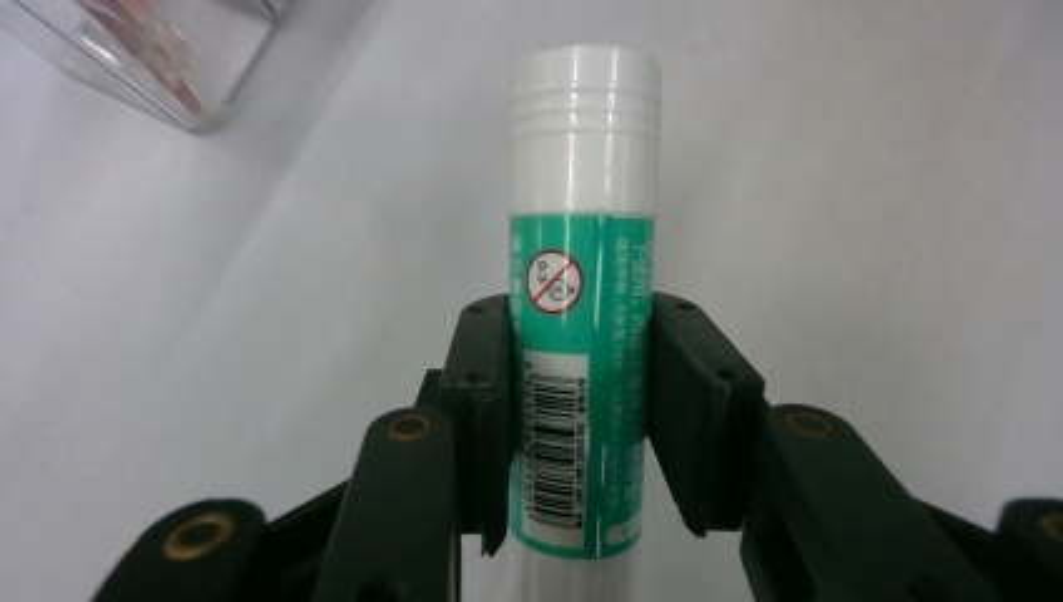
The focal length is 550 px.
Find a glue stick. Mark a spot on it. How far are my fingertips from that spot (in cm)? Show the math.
Where the fingertips would meet: at (577, 337), depth ≈ 11.4 cm
Glue stick: at (585, 119), depth ≈ 6.9 cm
Forward = object depth − fingertip depth = 6.9 − 11.4 = -4.5 cm
Right of the fingertips ≈ -0.3 cm
Down from the fingertips ≈ -3.1 cm
Total distance = √(forward² + right² + down²) = √((-4.5)² + (-0.3)² + (-3.1)²) = 5.5 cm
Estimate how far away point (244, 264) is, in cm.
15.4
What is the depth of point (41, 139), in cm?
16.3
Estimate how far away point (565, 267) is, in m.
0.07
